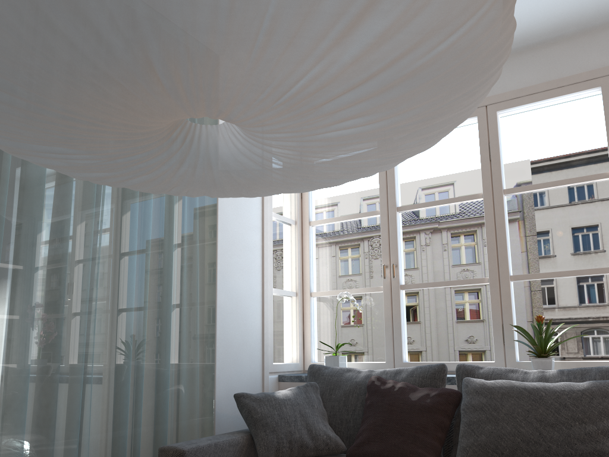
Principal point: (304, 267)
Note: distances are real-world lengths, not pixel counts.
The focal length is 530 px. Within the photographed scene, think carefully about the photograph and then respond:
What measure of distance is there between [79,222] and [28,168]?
0.99 ft

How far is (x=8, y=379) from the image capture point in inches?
78.1

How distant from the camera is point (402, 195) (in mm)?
63324

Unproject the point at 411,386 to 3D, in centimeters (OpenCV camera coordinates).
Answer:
(53, 59, 262)

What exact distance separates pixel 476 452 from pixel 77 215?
2003mm

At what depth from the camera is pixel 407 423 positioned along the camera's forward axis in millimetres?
2447

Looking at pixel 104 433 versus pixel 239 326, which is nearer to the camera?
pixel 104 433

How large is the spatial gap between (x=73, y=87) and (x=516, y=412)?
6.79 ft

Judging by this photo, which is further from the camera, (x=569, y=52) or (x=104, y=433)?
(x=569, y=52)

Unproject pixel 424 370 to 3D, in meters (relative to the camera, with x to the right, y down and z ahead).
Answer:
(0.62, 0.53, 2.72)

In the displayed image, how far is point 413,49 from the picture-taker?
984 millimetres

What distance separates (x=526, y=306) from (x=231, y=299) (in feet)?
186

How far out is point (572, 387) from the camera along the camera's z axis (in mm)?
2228

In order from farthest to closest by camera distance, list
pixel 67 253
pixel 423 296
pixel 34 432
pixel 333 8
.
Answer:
1. pixel 423 296
2. pixel 67 253
3. pixel 34 432
4. pixel 333 8

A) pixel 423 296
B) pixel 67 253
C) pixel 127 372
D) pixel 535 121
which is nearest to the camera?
pixel 67 253

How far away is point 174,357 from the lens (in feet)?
8.91

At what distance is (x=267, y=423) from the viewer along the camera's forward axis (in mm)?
2575

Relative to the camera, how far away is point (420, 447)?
7.71 ft

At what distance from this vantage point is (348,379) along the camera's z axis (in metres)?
2.88

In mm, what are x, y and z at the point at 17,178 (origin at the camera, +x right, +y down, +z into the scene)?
(-1141, -355, 2091)

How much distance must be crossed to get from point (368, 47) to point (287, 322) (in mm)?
38802

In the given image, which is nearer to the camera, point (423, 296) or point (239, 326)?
point (239, 326)

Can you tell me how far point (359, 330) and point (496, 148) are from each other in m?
62.2
